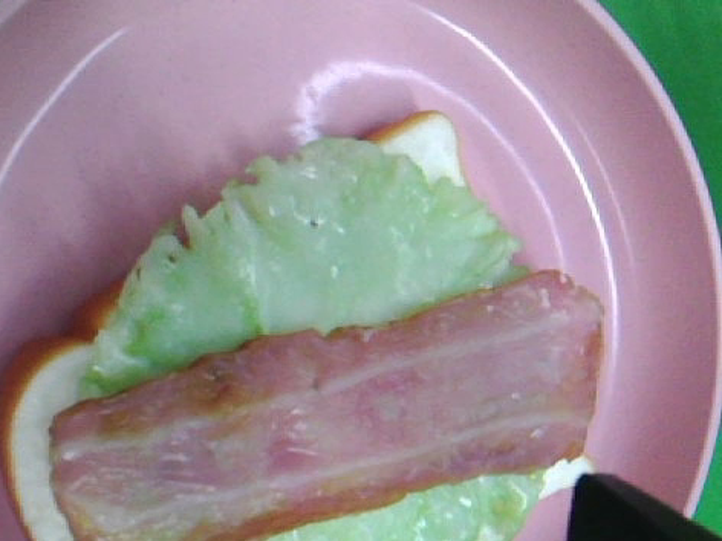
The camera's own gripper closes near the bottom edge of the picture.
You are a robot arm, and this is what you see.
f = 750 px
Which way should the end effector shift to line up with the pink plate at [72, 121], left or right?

left

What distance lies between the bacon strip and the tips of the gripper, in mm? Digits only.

48

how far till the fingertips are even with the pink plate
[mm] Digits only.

71

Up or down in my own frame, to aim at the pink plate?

up

